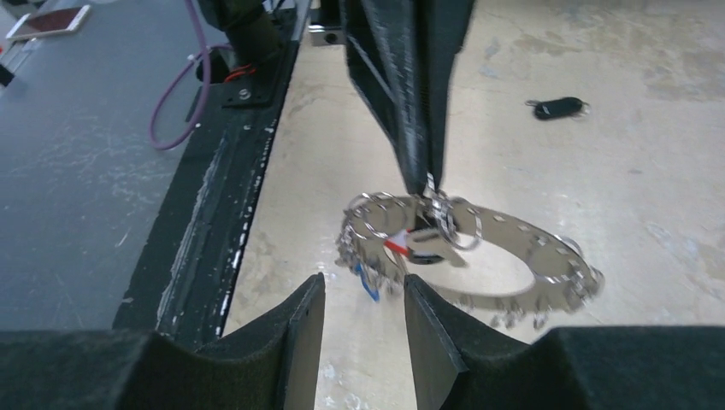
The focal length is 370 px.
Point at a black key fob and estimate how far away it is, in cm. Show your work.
Pixel: (565, 107)
Edges: (533, 111), (584, 105)
Size in the image = √((584 − 533)² + (111 − 105)²) = 51 px
Physical size ≈ 5.0 cm
Distance from the camera = focal length × physical size / size in the image = 370 × 5.0 / 51 = 36.3 cm
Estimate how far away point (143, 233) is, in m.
0.40
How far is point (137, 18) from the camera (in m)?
0.65
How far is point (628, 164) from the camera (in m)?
0.34
